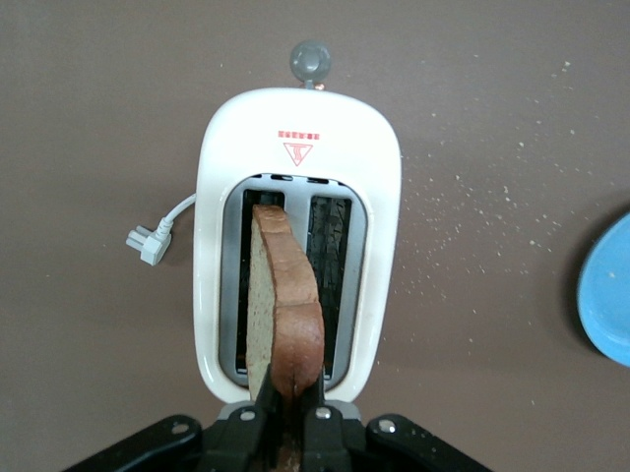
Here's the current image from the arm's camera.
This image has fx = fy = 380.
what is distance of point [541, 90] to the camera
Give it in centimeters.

Roughly 36.7 cm.

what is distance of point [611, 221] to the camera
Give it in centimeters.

Roughly 39.9 cm.

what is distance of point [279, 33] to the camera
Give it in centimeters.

Roughly 35.3 cm.

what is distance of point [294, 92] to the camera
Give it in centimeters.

Roughly 21.8 cm.

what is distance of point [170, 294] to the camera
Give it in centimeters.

Roughly 41.5 cm.

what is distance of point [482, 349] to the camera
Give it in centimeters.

Roughly 43.6 cm.

